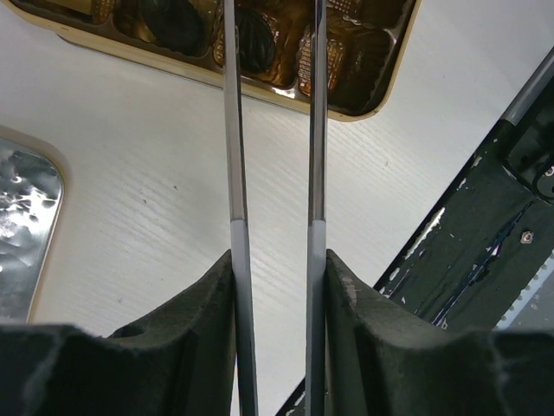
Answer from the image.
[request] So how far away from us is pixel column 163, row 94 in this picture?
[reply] About 22.0cm
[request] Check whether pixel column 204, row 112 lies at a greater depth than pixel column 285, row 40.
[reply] Yes
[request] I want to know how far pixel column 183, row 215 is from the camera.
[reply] About 24.0cm
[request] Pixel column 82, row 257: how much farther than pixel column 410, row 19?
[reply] About 5.8cm
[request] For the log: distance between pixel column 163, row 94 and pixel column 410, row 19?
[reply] About 14.0cm
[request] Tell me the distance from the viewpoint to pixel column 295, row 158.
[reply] About 24.5cm
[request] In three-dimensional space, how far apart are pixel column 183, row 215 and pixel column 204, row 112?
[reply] About 6.6cm
